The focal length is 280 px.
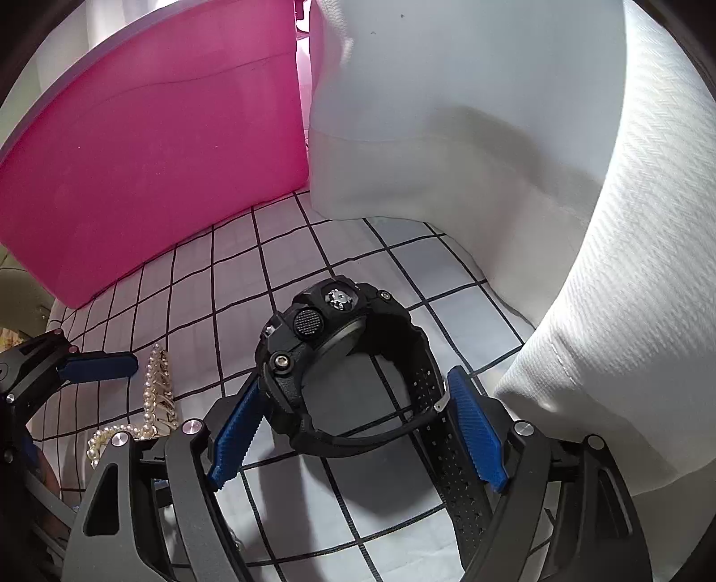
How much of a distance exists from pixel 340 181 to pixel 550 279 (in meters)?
0.138

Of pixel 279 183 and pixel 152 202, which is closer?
pixel 152 202

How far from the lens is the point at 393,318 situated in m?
0.105

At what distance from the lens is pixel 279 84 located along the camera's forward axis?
13.9 centimetres

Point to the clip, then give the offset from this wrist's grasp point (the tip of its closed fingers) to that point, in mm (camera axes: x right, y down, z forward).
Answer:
(154,398), offset (-104, 10, -24)

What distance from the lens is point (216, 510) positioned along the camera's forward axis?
0.045 meters

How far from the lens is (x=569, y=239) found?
0.089 m

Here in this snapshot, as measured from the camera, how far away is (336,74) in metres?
0.102

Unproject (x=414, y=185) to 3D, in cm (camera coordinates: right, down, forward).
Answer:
(3.7, -7.9, 16.5)

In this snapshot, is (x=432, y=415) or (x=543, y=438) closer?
(x=543, y=438)

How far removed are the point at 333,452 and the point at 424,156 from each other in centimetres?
16.1

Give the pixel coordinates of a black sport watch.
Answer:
(344, 358)

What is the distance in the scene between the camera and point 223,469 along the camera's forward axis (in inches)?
2.43

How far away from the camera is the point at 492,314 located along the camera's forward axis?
14.3 centimetres

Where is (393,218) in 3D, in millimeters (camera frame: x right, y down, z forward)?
(25, -64, 193)

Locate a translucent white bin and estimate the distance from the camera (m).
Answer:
(425, 120), 0.125 m

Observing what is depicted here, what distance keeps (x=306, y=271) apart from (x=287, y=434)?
10.8 centimetres

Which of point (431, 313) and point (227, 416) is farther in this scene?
point (431, 313)

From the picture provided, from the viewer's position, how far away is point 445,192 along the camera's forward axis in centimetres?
15.7

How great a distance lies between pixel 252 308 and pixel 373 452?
0.106 m
